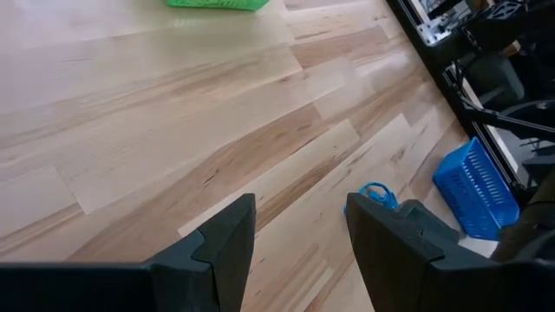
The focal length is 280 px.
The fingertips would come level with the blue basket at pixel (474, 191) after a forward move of 29.6 centimetres.
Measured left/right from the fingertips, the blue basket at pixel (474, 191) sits 29.4 centimetres right.
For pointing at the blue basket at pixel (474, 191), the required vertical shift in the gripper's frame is down.
